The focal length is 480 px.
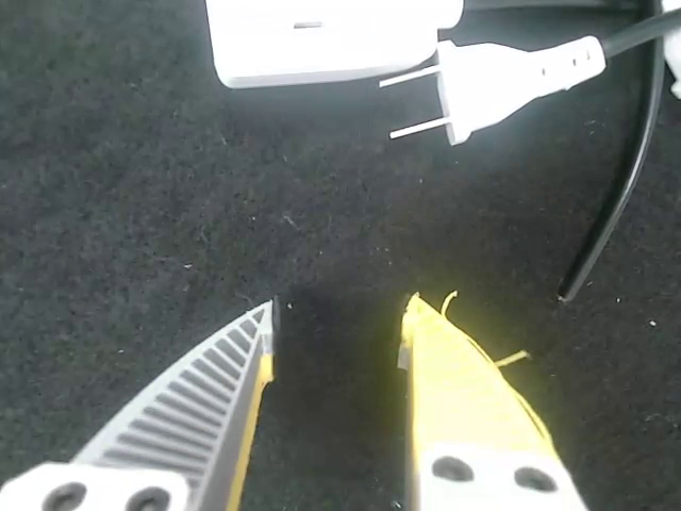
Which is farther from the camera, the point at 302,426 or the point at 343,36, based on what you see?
the point at 302,426

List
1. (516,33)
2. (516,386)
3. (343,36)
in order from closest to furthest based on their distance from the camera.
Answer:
(343,36)
(516,33)
(516,386)

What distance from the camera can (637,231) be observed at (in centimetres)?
14.2

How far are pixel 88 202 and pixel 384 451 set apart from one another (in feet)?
0.347

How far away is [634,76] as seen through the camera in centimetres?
13.2

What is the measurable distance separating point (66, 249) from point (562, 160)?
0.131 m

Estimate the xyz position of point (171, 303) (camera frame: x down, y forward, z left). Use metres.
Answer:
(0.015, 0.125, 0.040)

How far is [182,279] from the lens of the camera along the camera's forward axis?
0.124 metres

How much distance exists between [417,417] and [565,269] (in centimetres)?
8.0

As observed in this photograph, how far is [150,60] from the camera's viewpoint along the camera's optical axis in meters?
0.113

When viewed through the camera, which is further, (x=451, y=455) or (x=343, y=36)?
(x=343, y=36)

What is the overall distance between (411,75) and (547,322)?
0.082m

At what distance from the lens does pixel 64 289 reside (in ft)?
0.395

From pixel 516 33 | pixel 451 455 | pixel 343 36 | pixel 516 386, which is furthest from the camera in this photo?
pixel 516 386

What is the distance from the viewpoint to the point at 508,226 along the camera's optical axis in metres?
0.135

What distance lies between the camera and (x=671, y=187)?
0.141 metres

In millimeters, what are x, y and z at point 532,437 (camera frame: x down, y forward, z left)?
(31, 81, -34)

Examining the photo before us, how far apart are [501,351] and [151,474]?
105 mm

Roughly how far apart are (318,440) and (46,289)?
8.3cm

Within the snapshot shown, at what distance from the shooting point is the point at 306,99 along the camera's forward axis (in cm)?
12.0

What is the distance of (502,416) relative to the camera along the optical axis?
0.085 meters

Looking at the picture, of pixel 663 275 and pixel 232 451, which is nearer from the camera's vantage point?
pixel 232 451

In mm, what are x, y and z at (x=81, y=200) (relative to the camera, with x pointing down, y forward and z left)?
(-11, 117, 59)
